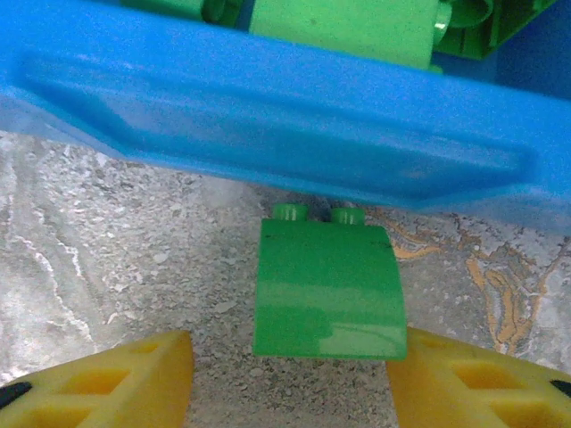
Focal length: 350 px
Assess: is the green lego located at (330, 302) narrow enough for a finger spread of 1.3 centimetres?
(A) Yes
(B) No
B
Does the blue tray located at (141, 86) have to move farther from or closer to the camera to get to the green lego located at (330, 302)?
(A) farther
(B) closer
A
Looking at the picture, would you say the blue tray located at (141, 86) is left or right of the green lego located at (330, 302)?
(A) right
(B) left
B
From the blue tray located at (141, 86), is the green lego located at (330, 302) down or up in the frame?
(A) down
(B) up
A
